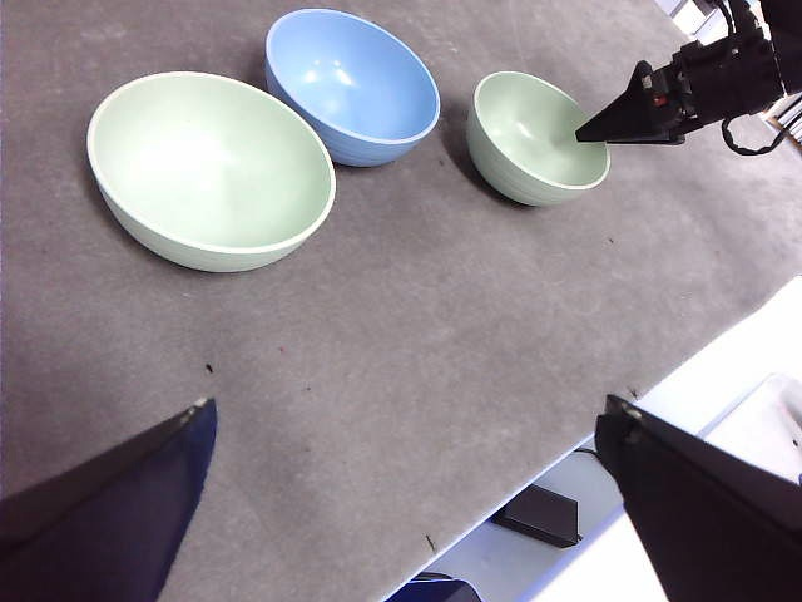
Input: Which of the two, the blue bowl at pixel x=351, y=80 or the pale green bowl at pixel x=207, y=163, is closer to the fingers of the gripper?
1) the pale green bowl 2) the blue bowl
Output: 1)
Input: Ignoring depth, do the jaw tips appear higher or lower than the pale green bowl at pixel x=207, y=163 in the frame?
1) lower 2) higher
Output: 1)
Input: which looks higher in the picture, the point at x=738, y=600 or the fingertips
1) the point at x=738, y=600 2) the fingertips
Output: 2)
